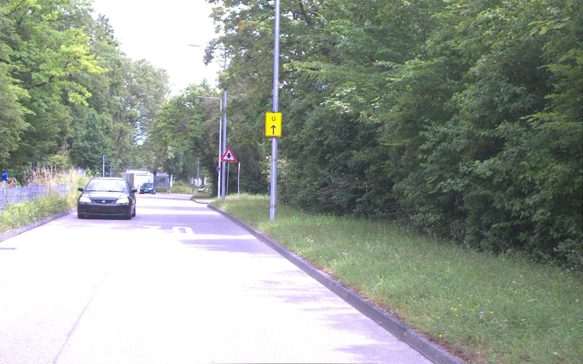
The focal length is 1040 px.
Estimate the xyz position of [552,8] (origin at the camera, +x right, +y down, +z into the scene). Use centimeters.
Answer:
(338, -217, 1339)

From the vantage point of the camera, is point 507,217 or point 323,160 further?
point 323,160

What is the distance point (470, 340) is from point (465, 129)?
345 inches

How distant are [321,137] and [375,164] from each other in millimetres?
1757

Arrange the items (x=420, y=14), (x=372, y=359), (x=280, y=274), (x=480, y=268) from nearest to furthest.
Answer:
(x=372, y=359) → (x=480, y=268) → (x=280, y=274) → (x=420, y=14)

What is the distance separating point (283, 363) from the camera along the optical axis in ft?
27.1

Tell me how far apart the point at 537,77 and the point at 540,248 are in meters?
2.54

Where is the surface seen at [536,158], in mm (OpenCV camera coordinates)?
(3264, -261, 13748)

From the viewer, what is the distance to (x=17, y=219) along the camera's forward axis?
24058mm

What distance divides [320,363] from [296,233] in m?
13.2

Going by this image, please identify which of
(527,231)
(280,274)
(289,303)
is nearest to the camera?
(289,303)

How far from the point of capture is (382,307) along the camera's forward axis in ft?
35.7

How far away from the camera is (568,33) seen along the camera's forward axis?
504 inches

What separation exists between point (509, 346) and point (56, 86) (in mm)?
66293

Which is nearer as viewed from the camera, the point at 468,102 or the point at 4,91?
the point at 468,102

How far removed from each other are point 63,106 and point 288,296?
2216 inches

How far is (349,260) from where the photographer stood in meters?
14.9

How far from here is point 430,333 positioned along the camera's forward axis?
29.4 feet

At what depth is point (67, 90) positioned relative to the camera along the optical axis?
6951 centimetres

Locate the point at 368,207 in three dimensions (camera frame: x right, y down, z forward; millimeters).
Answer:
(2015, 747, 26423)

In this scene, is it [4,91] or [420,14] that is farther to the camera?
[4,91]

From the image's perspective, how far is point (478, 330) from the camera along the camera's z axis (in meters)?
8.30

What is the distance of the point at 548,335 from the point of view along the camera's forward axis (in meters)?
7.84
